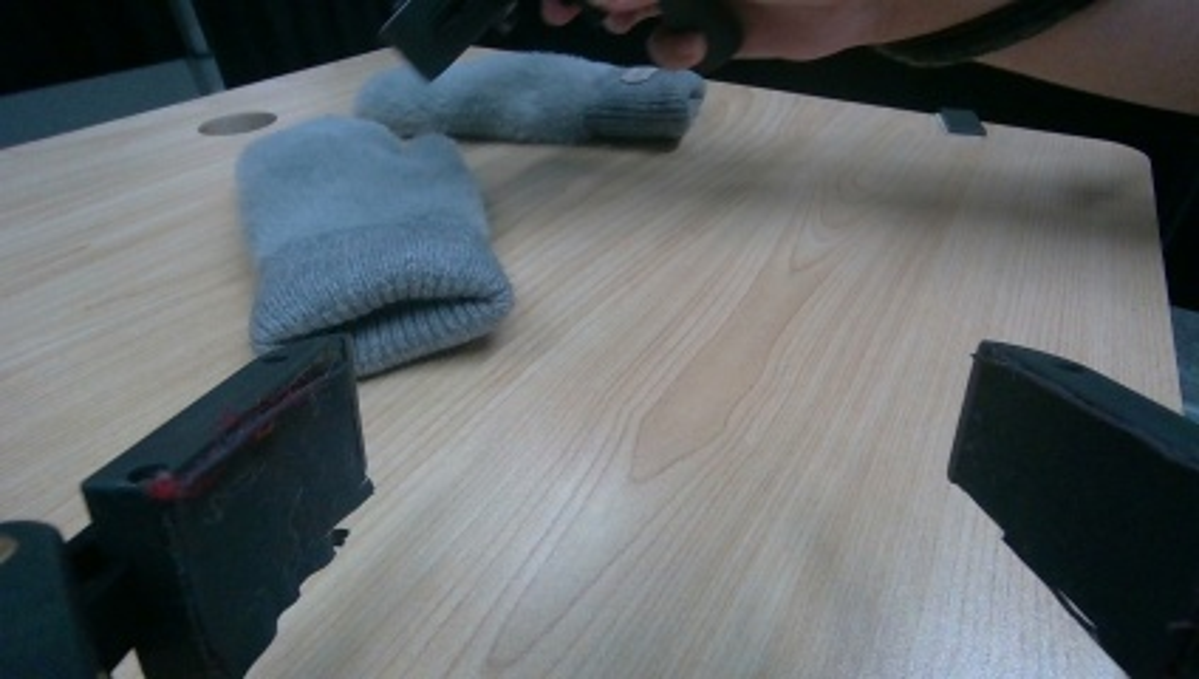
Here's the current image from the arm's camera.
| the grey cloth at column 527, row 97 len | 215 millimeters. |
